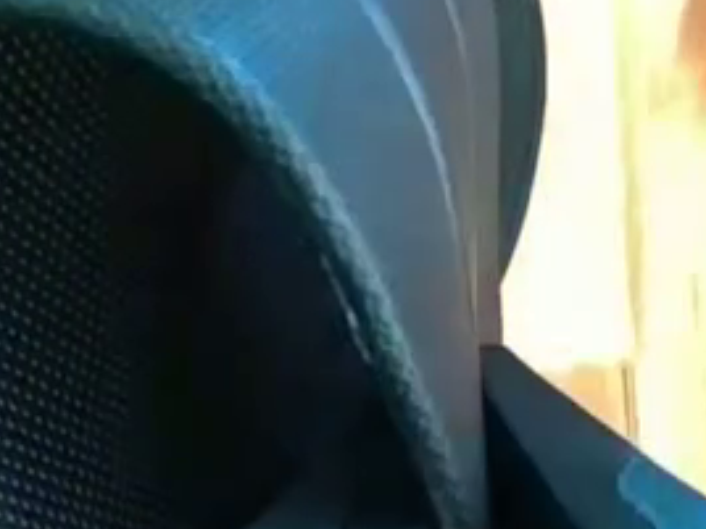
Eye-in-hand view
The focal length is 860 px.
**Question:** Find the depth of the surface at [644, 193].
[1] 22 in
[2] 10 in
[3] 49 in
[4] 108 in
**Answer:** 2

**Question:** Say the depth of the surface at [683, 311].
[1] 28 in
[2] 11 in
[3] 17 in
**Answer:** 2

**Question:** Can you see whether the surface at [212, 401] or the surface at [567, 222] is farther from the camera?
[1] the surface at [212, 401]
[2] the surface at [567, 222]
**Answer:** 2

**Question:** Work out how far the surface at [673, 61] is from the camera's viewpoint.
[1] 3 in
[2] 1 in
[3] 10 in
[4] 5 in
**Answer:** 3

